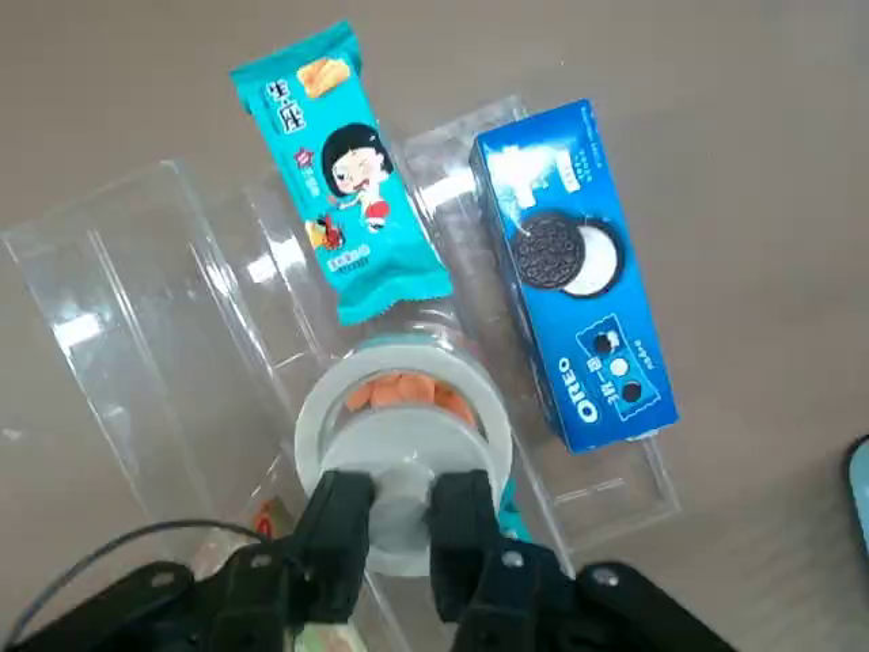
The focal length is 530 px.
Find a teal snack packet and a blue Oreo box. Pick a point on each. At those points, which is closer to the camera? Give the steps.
Teal snack packet: pixel (303, 94), depth: about 22.2 cm
Blue Oreo box: pixel (568, 264), depth: about 27.0 cm
Depths: 22.2 < 27.0
Closer: teal snack packet
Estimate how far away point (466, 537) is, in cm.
11.5
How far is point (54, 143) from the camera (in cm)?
34.2
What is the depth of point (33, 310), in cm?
35.4
